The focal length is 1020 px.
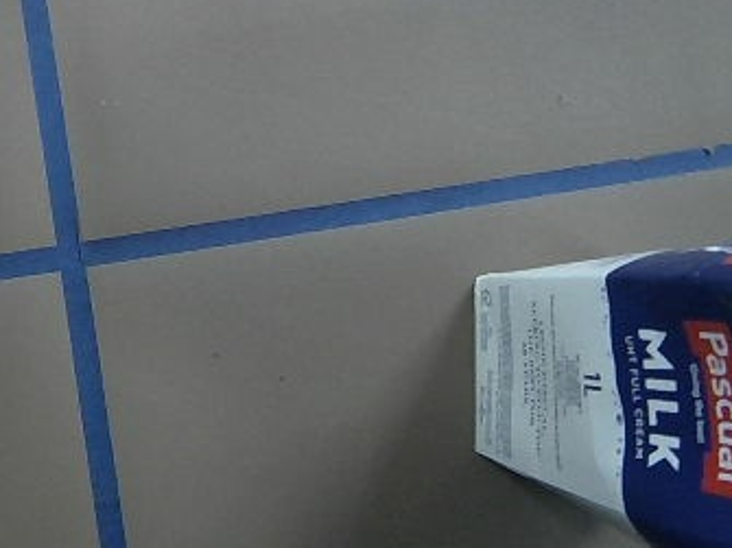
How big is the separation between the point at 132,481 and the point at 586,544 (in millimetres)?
184

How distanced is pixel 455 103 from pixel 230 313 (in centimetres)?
12.4

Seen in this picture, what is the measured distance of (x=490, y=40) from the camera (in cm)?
41.9

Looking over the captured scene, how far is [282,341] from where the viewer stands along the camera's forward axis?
39.9cm

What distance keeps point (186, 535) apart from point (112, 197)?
13.3 centimetres

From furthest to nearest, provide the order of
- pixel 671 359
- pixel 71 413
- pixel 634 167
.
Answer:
1. pixel 634 167
2. pixel 71 413
3. pixel 671 359

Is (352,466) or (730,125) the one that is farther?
(730,125)

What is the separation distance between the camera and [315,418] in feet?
1.320

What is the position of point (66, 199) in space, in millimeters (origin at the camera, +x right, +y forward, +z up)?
(-114, 379, 28)

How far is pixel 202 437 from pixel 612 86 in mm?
220

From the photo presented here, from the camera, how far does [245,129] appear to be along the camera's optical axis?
15.56 inches

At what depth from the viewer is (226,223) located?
394 millimetres

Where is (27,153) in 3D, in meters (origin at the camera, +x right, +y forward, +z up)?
(-0.129, 0.375, 0.046)

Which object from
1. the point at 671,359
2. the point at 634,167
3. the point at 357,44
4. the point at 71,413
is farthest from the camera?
the point at 634,167

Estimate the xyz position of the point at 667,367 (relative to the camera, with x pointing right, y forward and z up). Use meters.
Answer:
(0.083, 0.295, -0.026)

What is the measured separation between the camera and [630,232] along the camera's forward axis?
43.3cm

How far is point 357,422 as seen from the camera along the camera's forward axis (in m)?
0.406

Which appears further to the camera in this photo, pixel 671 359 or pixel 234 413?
pixel 234 413

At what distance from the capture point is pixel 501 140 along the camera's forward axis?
0.420m

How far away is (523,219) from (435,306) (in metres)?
0.051

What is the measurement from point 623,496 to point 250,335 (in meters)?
0.152

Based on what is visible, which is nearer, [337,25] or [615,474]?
[615,474]

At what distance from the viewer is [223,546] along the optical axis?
0.394 meters
